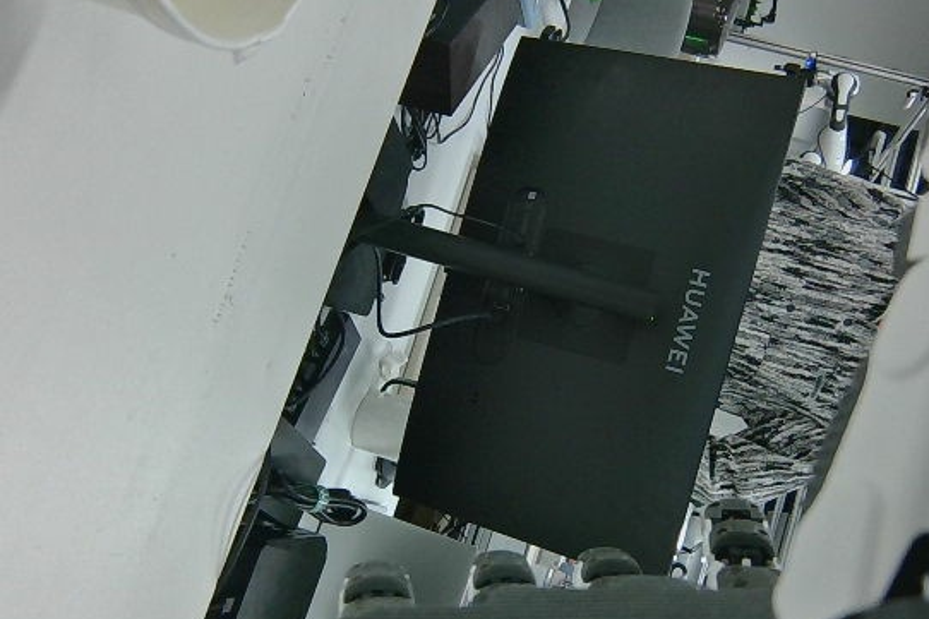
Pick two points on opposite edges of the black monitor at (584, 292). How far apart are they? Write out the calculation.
Actual size ~ 52.5 cm
Edge pixels: (518, 537), (649, 56)
Size in the image = sqrt((649 - 518)**2 + (537 - 56)**2) = 499 px
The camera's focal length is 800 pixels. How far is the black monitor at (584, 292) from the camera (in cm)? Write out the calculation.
Depth = focal length * actual size / size in the image = 800 * 52.5 / 499 = 84.2 cm
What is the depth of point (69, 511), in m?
0.432
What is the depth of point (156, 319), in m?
0.458
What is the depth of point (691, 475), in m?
0.789
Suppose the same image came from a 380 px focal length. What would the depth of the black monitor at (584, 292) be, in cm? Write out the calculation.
Depth = focal length * actual size / size in the image = 380 * 52.5 / 499 = 40.0 cm
